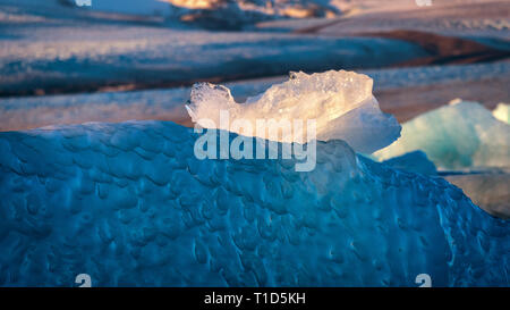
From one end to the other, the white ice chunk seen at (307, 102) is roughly 0.45 m.
